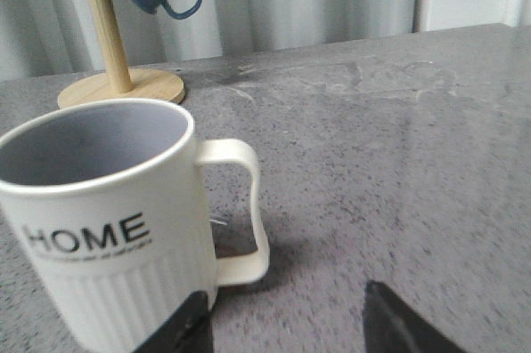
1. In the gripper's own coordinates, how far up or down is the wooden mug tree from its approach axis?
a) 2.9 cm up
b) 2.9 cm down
a
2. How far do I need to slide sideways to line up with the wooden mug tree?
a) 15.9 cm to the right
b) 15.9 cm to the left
b
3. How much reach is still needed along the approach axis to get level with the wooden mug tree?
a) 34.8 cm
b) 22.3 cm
a
